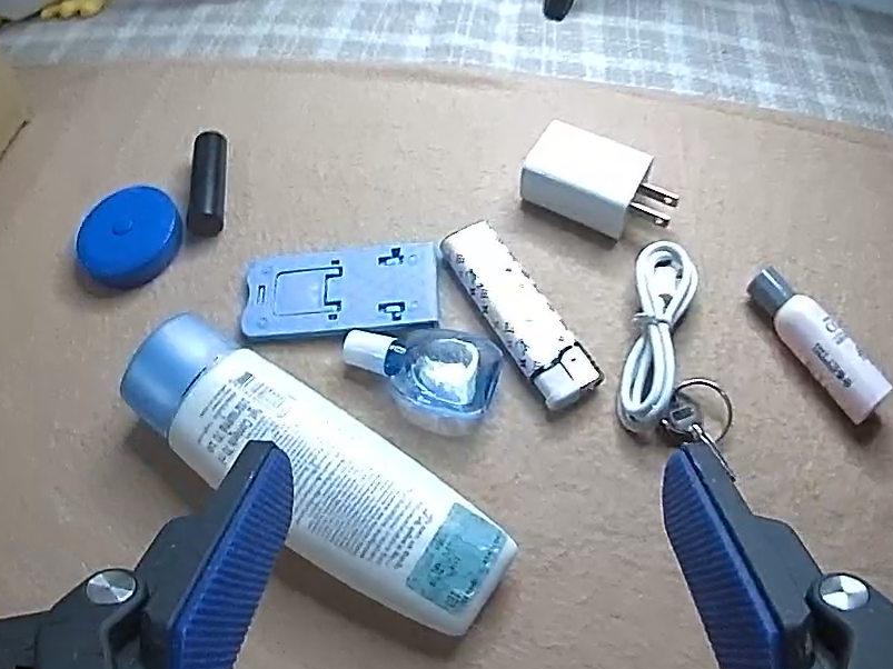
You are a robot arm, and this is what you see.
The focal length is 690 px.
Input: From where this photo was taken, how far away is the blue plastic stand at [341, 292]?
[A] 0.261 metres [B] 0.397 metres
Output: A
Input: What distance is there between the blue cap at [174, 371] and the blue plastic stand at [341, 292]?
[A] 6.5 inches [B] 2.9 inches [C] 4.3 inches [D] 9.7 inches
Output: B
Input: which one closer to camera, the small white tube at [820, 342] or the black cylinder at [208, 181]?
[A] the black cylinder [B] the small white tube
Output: B
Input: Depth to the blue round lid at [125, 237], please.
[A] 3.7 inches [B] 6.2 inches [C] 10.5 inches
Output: C
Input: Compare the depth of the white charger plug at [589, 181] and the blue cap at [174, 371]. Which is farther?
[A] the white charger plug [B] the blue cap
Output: A
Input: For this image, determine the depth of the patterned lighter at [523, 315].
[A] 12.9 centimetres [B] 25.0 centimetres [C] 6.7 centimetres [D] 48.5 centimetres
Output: B
